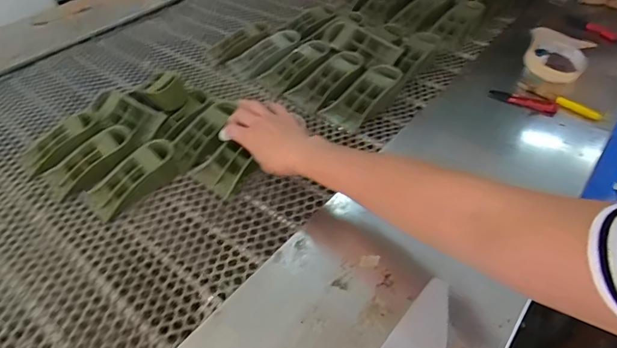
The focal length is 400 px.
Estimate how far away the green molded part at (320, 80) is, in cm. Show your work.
Opposite edges: (296, 106), (361, 55)
True size across the line of sight ≈ 14.4 cm
Size in pixels = √((361 - 296)² + (106 - 55)²) = 83 px
Distance from the camera = focal length × true size / size in pixels = 400 × 14.4 / 83 = 69.4 cm
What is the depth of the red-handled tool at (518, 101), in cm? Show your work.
Opposite edges: (490, 90), (557, 110)
True size across the line of sight ≈ 10.9 cm
Size in pixels = √((557 - 490)² + (110 - 90)²) = 70 px
Distance from the camera = focal length × true size / size in pixels = 400 × 10.9 / 70 = 62.3 cm
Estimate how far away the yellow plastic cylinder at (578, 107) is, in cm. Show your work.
Opposite edges: (555, 98), (601, 119)
True size across the line of sight ≈ 7.5 cm
Size in pixels = √((601 - 555)² + (119 - 98)²) = 51 px
Distance from the camera = focal length × true size / size in pixels = 400 × 7.5 / 51 = 58.8 cm
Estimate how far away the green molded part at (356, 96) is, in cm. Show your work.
Opposite edges: (333, 125), (399, 69)
True size across the line of sight ≈ 14.1 cm
Size in pixels = √((399 - 333)² + (125 - 69)²) = 87 px
Distance from the camera = focal length × true size / size in pixels = 400 × 14.1 / 87 = 64.8 cm
